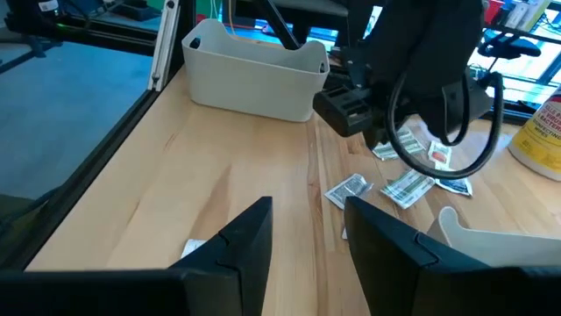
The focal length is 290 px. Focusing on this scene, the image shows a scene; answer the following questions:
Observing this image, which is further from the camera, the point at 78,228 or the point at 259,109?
the point at 259,109

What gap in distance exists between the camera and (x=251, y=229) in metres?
0.076

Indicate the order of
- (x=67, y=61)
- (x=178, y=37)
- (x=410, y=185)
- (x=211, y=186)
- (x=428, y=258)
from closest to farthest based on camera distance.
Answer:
(x=428, y=258) → (x=211, y=186) → (x=410, y=185) → (x=178, y=37) → (x=67, y=61)

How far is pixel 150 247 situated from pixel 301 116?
0.258 meters

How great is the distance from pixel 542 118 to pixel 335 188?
0.354 metres

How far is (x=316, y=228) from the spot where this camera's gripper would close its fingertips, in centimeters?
17.8

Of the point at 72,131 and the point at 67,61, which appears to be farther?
the point at 67,61

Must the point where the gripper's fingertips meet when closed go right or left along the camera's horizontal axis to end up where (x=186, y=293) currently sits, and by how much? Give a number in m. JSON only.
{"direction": "left", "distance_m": 0.023}

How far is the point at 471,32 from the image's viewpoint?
0.159 meters

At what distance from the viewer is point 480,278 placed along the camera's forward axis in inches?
1.65

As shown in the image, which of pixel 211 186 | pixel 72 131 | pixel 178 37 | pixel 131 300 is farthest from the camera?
pixel 72 131

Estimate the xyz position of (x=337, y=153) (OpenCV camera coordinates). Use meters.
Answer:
(0.069, -0.005, 0.379)

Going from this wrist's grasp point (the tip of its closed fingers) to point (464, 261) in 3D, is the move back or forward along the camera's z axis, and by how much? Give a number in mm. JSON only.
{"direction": "back", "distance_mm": 50}

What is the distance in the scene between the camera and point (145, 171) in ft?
0.960

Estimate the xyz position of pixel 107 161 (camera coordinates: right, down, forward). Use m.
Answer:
(-0.186, 0.004, 0.294)

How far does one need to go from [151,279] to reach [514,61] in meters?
3.630

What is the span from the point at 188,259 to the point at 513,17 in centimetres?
245.5

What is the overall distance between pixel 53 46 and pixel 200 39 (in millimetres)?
2420

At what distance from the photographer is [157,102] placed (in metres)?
0.391

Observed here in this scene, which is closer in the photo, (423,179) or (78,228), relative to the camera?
(78,228)

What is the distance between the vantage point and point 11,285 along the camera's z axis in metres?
0.035

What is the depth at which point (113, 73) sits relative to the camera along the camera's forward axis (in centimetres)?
194.8

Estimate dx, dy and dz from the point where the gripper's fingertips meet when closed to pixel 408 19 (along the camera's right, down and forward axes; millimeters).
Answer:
(60, -97, 53)

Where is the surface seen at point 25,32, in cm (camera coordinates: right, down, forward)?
(-43.7, -20.9, 47.4)

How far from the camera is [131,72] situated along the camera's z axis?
199.7 cm

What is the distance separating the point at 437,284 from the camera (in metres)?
0.052

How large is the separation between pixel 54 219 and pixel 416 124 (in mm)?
496
